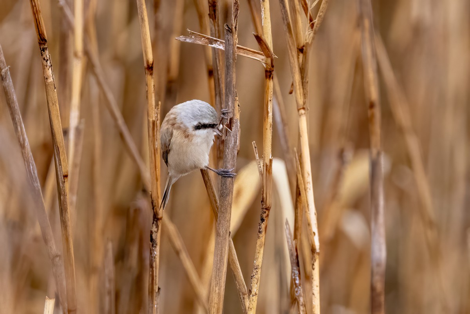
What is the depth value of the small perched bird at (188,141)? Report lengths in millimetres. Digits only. 503
